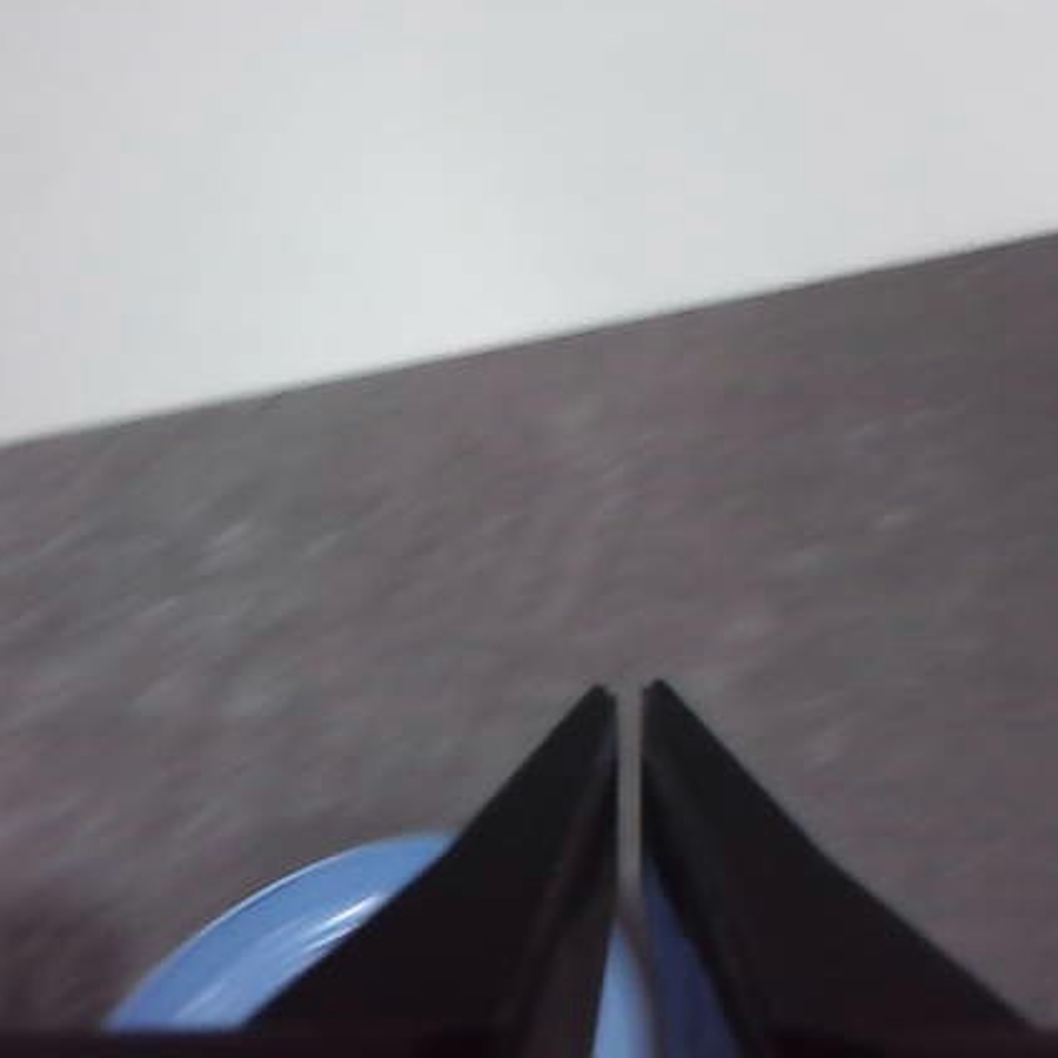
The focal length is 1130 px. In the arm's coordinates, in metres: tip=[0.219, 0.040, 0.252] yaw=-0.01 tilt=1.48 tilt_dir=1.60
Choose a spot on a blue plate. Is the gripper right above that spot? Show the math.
Blue plate: pixel (277, 961)
Spot straight below the gripper: below the image
Gap right in the image ~ -0.204 m
Gap up in the image ~ 0.182 m
Image right, in the arm's axes = (cos(yaw), sin(yaw)) = (cos(-0.01), sin(-0.01)) = (1.000, -0.010)
Image up, in the arm's axes = (-sin(yaw), cos(yaw)) = (0.010, 1.000)
Move = gap right * image right + gap up * image up = -0.204 * (1.000, -0.010) + 0.182 * (0.010, 1.000) = (-0.202, 0.184) m
Goal = tip + move = (0.219, 0.040) + (-0.202, 0.184) = (0.017, 0.224) m
Distance to move = sqrt((-0.202)**2 + 0.184**2) = 0.273 m
Lined up (within 0.02 m)? 0.273 >= 0.02, so no
